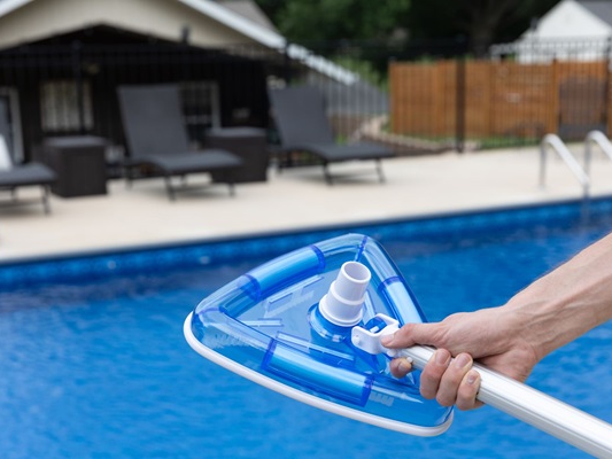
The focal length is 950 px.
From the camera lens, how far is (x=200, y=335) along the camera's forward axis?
4.09 feet

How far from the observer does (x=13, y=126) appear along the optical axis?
1500 cm

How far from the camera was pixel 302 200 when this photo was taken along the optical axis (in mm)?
10126

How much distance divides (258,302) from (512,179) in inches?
416

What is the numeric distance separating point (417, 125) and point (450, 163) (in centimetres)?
551

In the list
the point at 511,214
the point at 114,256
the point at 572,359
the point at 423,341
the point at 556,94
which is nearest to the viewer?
the point at 423,341

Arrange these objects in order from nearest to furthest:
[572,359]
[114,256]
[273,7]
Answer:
1. [572,359]
2. [114,256]
3. [273,7]

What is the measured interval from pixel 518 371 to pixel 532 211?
29.4ft

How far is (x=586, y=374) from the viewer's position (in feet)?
17.8

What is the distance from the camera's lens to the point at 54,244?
7913mm

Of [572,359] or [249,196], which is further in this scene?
[249,196]

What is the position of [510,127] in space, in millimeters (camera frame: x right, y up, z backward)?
(3739, 1859, -17356)

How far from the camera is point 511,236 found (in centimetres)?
922

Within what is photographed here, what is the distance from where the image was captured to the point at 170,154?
10.9 m

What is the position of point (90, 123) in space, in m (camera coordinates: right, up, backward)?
(-3.48, 1.71, -15.37)

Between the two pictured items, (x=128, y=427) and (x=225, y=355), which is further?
(x=128, y=427)

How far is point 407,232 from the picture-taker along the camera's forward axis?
9.23 metres

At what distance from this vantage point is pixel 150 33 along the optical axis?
1649cm

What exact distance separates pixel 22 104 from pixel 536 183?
27.0 ft

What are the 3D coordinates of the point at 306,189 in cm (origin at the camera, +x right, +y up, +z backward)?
(0, 46, -1093)

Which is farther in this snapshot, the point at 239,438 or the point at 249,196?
the point at 249,196

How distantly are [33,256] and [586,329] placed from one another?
22.6ft

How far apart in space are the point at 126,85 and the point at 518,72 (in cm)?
697
